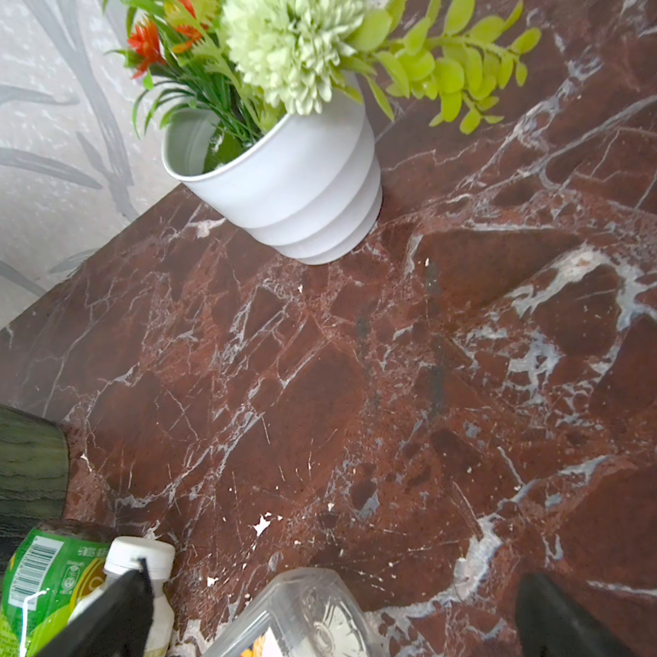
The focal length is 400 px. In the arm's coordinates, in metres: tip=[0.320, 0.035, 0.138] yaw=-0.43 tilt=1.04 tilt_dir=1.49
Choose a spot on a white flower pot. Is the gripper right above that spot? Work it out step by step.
White flower pot: at (297, 189)
Going straight down, the gripper lands at: (460, 583)
Offset right in the image ~ -0.042 m
Offset up in the image ~ 0.192 m
Image right, in the arm's axes = (cos(yaw), sin(yaw)) = (cos(-0.43), sin(-0.43)) = (0.909, -0.417)
Image up, in the arm's axes = (-sin(yaw), cos(yaw)) = (0.417, 0.909)
Move = offset right * image right + offset up * image up = -0.042 * (0.909, -0.417) + 0.192 * (0.417, 0.909) = (0.042, 0.192) m
Target = tip + move = (0.320, 0.035) + (0.042, 0.192) = (0.362, 0.227) m
Length of the move = sqrt(0.042**2 + 0.192**2) = 0.197 m
Lined up (within 0.02 m)? 0.197 >= 0.02, so no
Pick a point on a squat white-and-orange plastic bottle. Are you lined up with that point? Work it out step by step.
Squat white-and-orange plastic bottle: at (131, 548)
Going straight down, the gripper lands at: (460, 583)
Offset right in the image ~ -0.189 m
Offset up in the image ~ 0.020 m
Image right, in the arm's axes = (cos(yaw), sin(yaw)) = (cos(-0.43), sin(-0.43)) = (0.909, -0.417)
Image up, in the arm's axes = (-sin(yaw), cos(yaw)) = (0.417, 0.909)
Move = offset right * image right + offset up * image up = -0.189 * (0.909, -0.417) + 0.020 * (0.417, 0.909) = (-0.163, 0.097) m
Target = tip + move = (0.320, 0.035) + (-0.163, 0.097) = (0.157, 0.132) m
Length of the move = sqrt((-0.163)**2 + 0.097**2) = 0.190 m
Lined up (within 0.02 m)? 0.190 >= 0.02, so no
